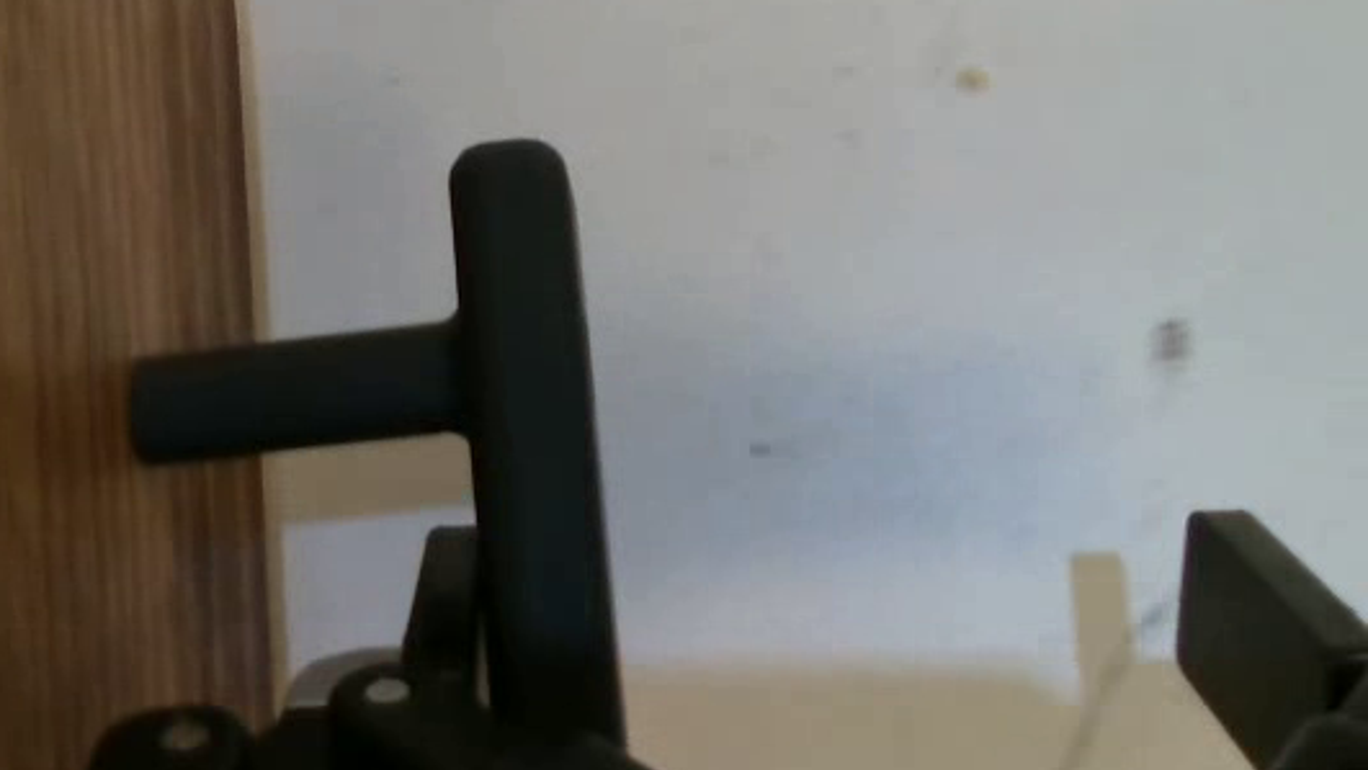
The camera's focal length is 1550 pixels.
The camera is 0.250 meters above the table.
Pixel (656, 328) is 0.000 meters above the table.
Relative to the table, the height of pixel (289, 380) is 0.080 meters.
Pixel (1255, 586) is 0.085 meters above the table.
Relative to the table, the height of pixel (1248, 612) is 0.082 meters.
